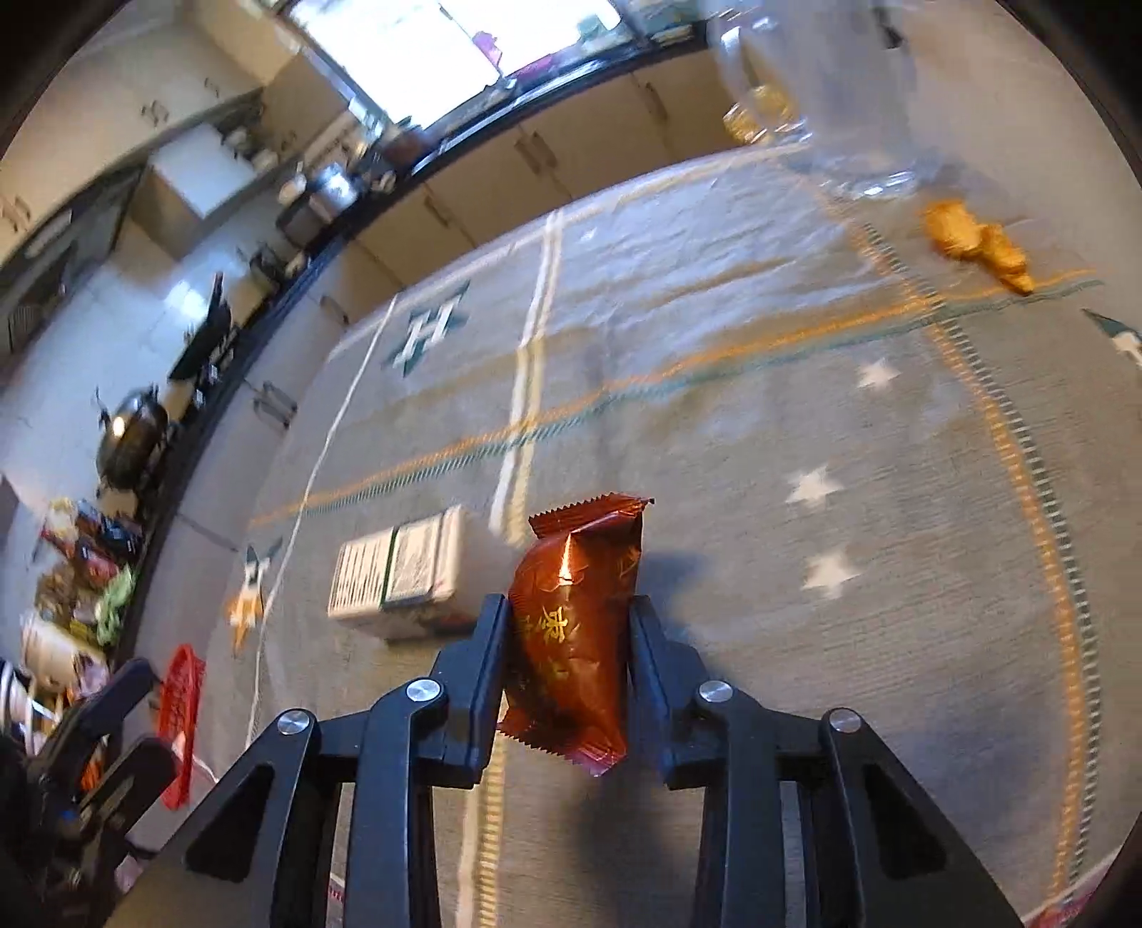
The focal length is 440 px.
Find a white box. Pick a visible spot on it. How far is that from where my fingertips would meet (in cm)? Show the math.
Where the fingertips would meet: pixel (566, 614), depth ~ 12.9 cm
White box: pixel (418, 578), depth ~ 14.8 cm
Forward = object depth - fingertip depth = 14.8 - 12.9 = 1.9 cm
Right of the fingertips ~ -5.3 cm
Down from the fingertips ~ -0.6 cm
Distance = sqrt(forward**2 + right**2 + down**2) = sqrt(1.9**2 + (-5.3)**2 + (-0.6)**2) = 5.7 cm
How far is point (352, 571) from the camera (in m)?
0.17
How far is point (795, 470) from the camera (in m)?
0.14
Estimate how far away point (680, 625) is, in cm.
13.1
